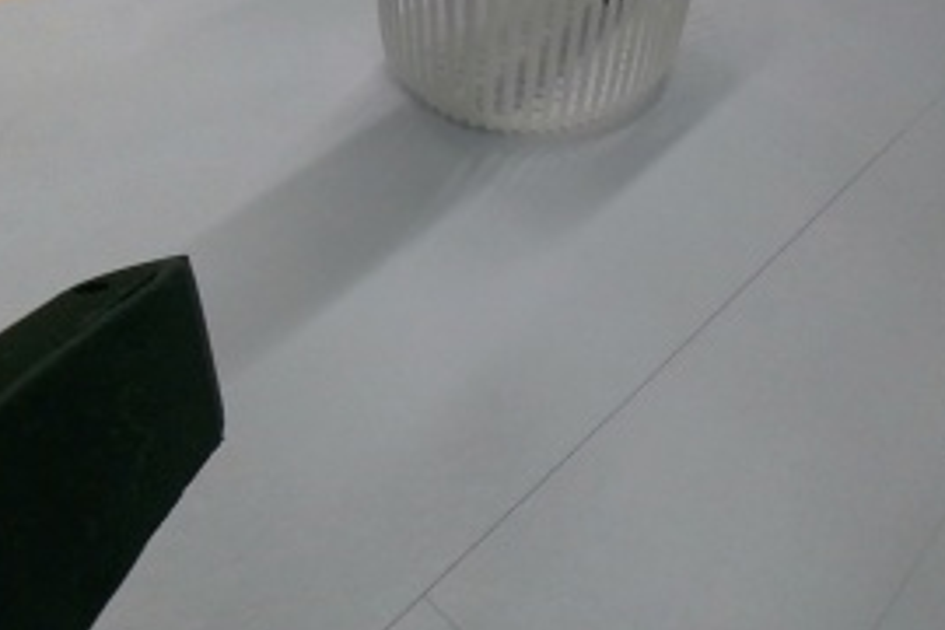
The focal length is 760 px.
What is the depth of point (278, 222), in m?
0.259
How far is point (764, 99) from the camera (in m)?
0.325
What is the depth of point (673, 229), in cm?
27.7
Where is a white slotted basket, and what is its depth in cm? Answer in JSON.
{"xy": [533, 19], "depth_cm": 24.7}
